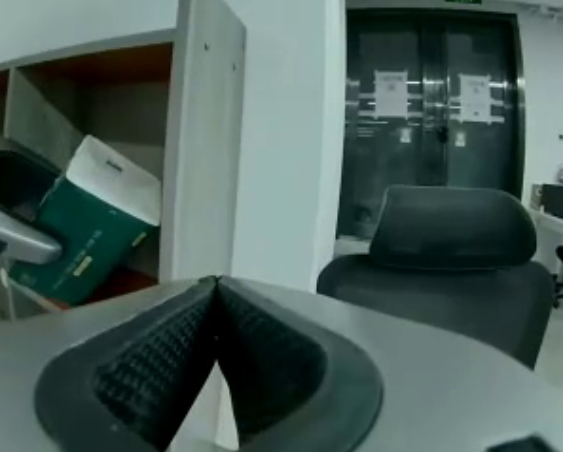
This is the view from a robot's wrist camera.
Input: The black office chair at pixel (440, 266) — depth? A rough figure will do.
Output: 60 centimetres
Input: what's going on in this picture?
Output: a gripper's dark fingers are in front of a grey tabletop in an office-like room, with a black chair, dark double doors and an open shelf behind it.
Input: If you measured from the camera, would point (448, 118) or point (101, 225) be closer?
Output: Point (101, 225)
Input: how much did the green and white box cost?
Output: i can't tell the box's price from the photo.
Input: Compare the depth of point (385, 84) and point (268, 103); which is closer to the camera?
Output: Point (268, 103)
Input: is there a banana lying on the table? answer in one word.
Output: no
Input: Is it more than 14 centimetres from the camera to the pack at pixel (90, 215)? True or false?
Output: True
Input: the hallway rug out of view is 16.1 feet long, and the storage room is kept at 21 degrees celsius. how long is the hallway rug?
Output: the hallway rug is 16.1 feet long.
